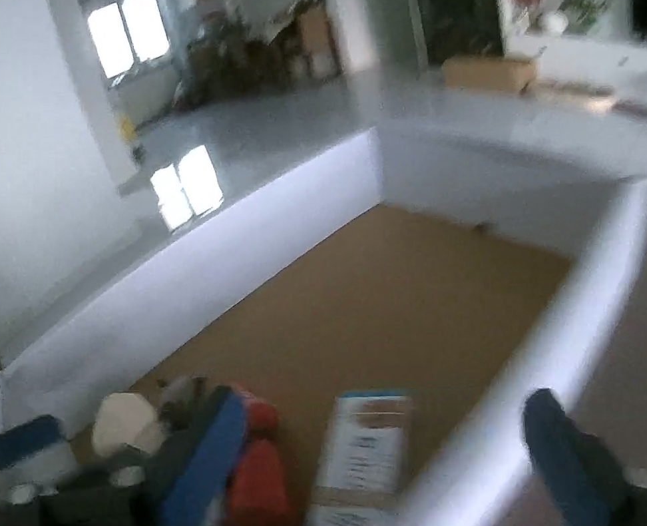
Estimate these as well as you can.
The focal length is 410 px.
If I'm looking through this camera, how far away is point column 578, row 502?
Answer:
Its depth is about 60 mm.
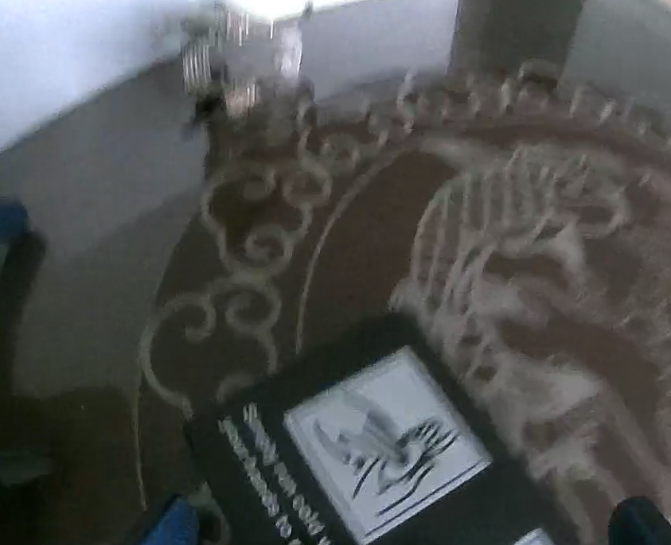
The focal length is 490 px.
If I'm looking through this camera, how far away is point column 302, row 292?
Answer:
Its depth is about 144 mm.
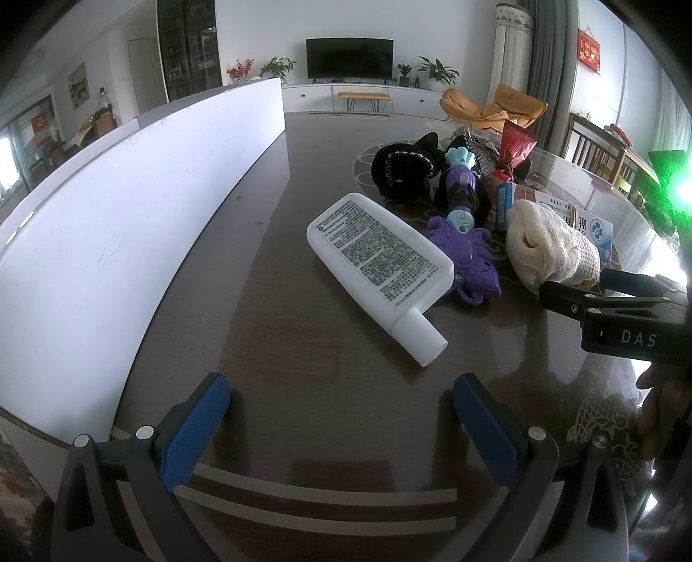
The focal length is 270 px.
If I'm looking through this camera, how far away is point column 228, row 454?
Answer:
Its depth is about 95 mm.
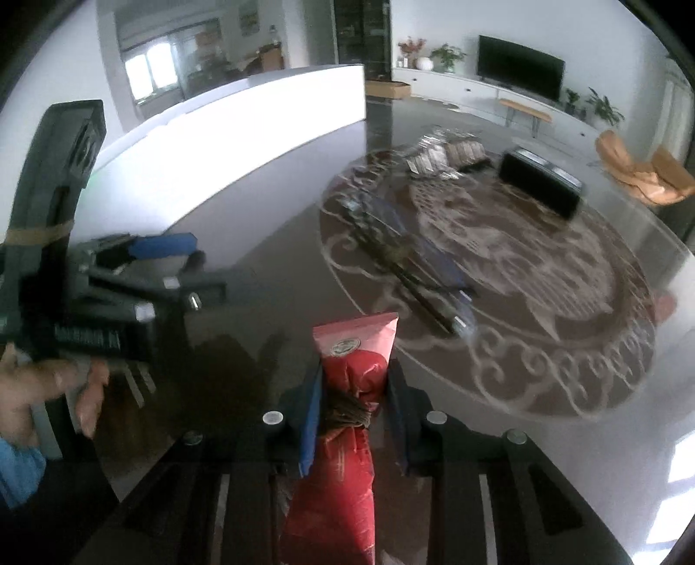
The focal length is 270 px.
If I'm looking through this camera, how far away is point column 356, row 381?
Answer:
Its depth is about 101 mm.
